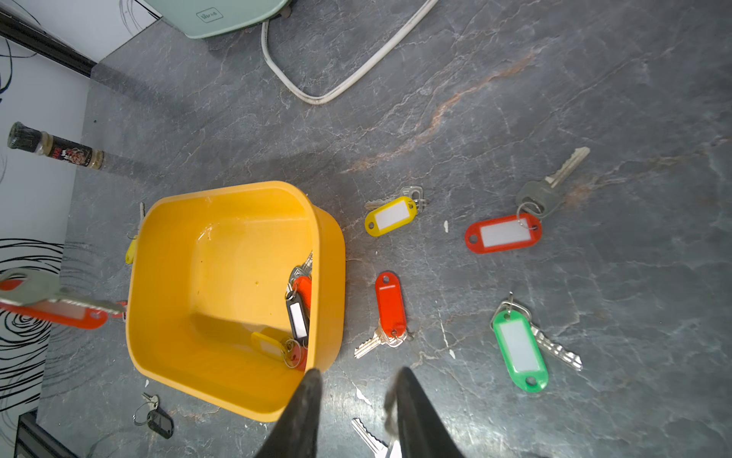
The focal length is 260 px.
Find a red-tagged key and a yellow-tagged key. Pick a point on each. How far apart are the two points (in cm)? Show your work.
Red-tagged key: at (501, 234), depth ≈ 18.5 cm
Yellow-tagged key: at (392, 215), depth ≈ 22.2 cm
Difference in the image plane ≈ 7.5 cm
Depth difference = 22.2 - 18.5 = 3.7 cm
Distance = sqrt(difference in the image plane^2 + depth difference^2) = sqrt(7.5^2 + 3.7^2) = 8.4 cm
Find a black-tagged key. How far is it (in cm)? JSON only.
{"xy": [158, 418], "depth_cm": 32.9}
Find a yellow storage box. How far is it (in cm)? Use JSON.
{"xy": [222, 242], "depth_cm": 31.4}
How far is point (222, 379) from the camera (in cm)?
22.9
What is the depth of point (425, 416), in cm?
6.9
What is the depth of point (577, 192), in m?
0.171
